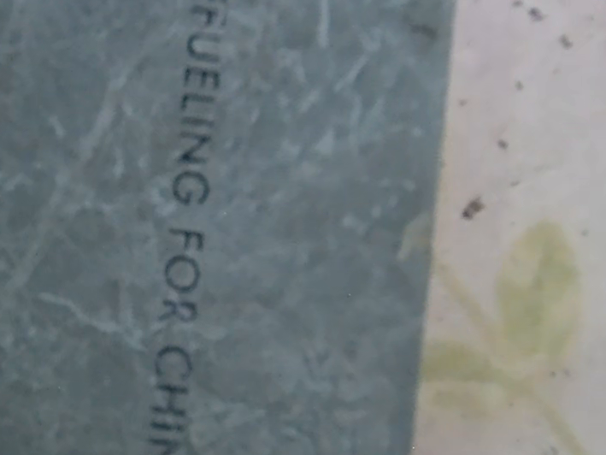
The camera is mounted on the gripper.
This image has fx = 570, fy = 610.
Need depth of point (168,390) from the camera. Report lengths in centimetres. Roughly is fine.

7

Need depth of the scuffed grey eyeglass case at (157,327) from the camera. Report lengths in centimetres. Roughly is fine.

7

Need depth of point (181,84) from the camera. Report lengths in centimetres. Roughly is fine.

7

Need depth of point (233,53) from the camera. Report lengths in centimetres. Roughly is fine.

8

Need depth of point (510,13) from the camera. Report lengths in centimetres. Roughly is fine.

13

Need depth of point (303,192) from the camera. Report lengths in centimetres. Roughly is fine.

8

